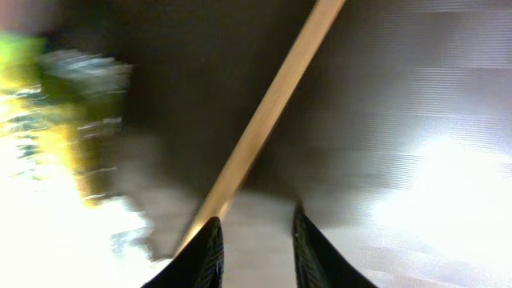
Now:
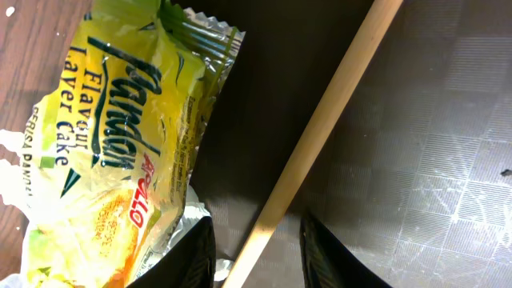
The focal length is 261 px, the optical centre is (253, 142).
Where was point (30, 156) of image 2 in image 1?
out of view
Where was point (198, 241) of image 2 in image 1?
on the gripper
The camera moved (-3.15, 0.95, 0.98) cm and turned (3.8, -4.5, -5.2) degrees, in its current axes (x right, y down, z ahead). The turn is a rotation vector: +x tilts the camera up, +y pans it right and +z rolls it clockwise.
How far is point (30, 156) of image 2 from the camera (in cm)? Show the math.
Match in image 1: out of view, so can't triangulate
Depth ≈ 7.9 cm
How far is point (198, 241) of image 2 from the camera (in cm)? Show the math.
Match in image 1: it moves with the camera, so can't triangulate
Depth ≈ 7.3 cm
